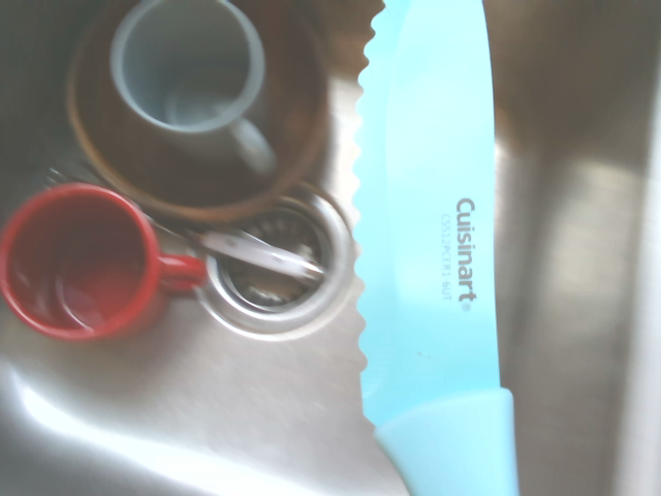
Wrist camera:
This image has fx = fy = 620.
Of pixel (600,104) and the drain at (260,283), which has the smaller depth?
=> pixel (600,104)
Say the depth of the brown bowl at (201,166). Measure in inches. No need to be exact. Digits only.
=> 18
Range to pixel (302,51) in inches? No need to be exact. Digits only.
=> 17
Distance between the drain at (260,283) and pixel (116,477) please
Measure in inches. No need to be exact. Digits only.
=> 6
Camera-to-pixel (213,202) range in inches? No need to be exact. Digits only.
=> 17
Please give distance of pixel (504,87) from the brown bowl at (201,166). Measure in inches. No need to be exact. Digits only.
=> 9
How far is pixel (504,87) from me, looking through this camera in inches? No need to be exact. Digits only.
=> 18
